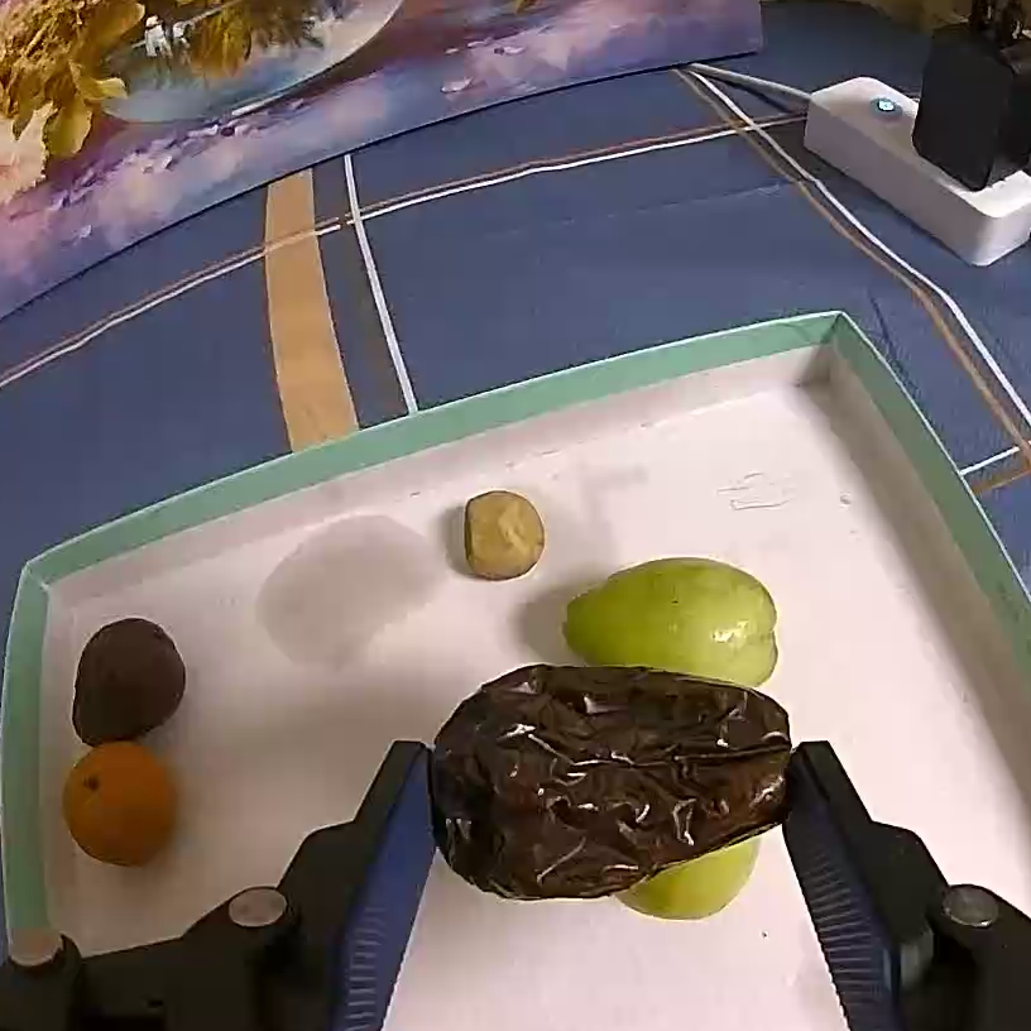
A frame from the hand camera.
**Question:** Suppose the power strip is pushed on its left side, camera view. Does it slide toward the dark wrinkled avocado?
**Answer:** No

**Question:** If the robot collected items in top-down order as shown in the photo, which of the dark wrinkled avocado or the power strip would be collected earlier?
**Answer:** The power strip

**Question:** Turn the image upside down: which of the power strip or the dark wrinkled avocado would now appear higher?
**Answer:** The dark wrinkled avocado

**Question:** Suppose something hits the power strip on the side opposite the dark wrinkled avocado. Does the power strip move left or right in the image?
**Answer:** Left

